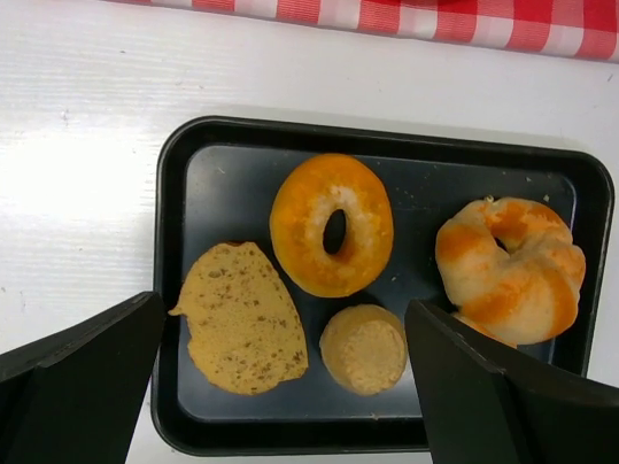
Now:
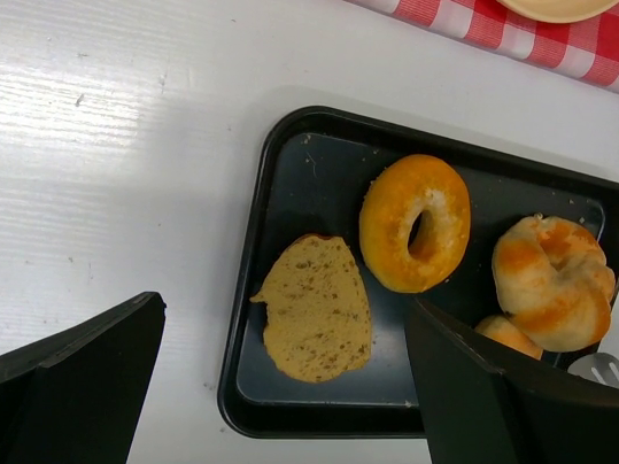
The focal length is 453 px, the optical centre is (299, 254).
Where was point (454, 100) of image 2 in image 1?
[364, 91]
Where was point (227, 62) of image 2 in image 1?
[122, 90]
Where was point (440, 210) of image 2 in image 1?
[353, 208]
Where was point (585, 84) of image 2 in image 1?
[514, 53]
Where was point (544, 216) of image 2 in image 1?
[496, 198]
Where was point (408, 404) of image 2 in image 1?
[375, 417]
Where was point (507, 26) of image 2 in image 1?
[403, 9]
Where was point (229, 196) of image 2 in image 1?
[143, 215]
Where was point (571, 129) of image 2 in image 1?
[510, 102]
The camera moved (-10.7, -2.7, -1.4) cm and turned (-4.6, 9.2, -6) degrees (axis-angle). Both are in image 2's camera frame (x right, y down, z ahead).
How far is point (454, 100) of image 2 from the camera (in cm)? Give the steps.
Match in image 1: (364, 91)
Lens distortion: small
Corrected for the turn = (364, 91) rotated by (4.6, -9.2, 6) degrees = (311, 55)
Disparity in x = 311 - 454 = -143 px
Pixels from centre = 311 - 299 = 12 px
Depth = (focal length * move right - pixels from centre * move ahead) / disparity = (453 * (-10.7) - 12 * (-1.4)) / (-143) = (-4847.1 - (-16.8)) / (-143) = -4830.3 / (-143) = 33.8 cm
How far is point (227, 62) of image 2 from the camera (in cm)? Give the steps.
Match in image 1: (122, 90)
Lens distortion: small
Corrected for the turn = (122, 90) rotated by (4.6, -9.2, 6) degrees = (46, 8)
Disparity in x = 46 - 227 = -181 px
Pixels from centre = 46 - 299 = -253 px
Depth = (focal length * move right - pixels from centre * move ahead) / disparity = (453 * (-10.7) - (-253) * (-1.4)) / (-181) = (-4847.1 - 354.2) / (-181) = -5201.3 / (-181) = 28.7 cm
